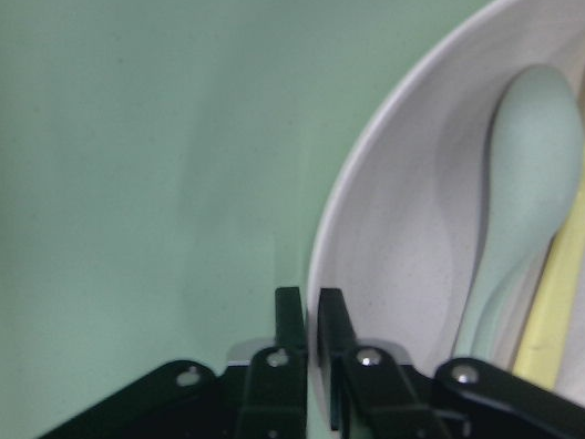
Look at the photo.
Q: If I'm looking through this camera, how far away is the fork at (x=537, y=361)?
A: Looks like 20.4 cm.
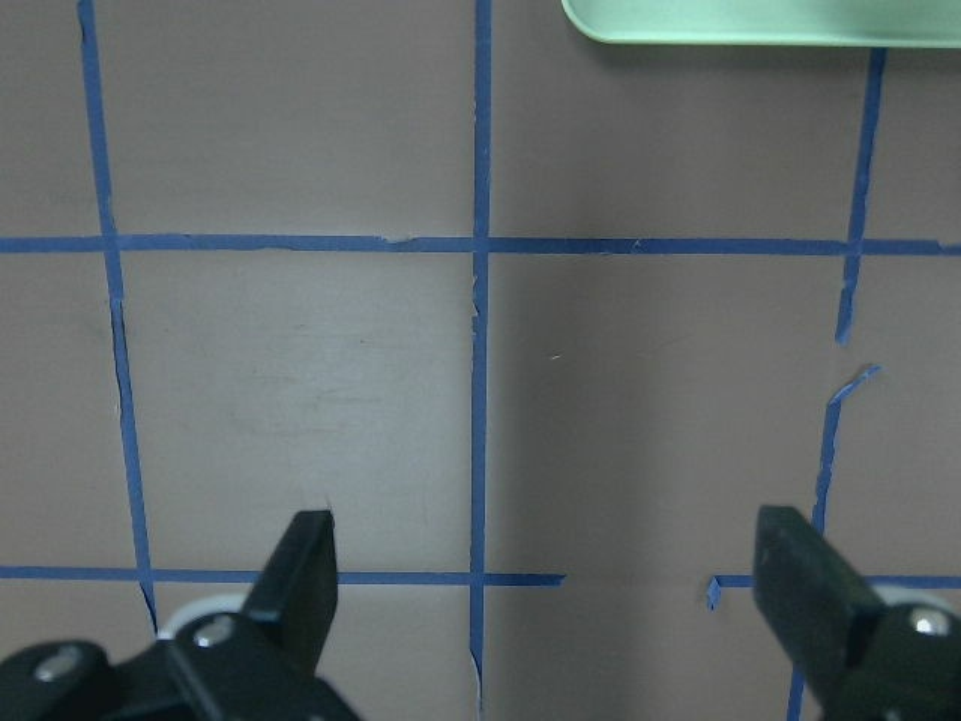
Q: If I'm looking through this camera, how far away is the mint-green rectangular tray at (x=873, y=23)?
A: Looks like 41.3 cm.
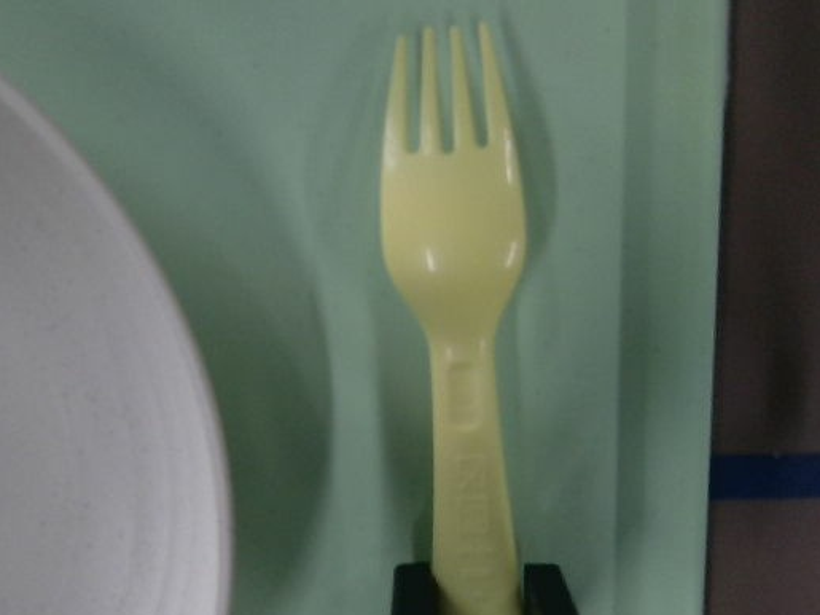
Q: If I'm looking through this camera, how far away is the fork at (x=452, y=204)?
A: Looks like 13.7 cm.
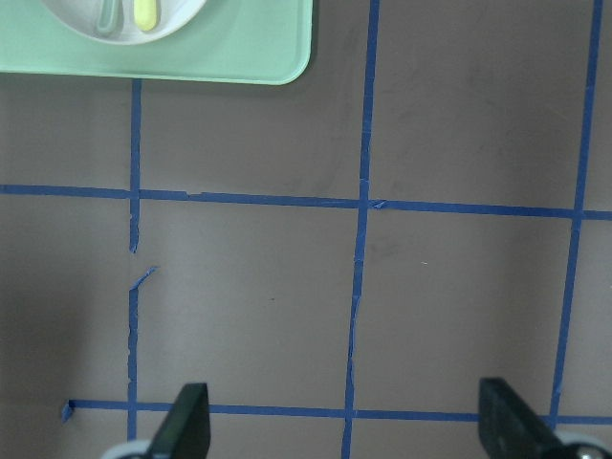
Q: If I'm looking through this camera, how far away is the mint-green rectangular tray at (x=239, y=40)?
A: Looks like 45.3 cm.
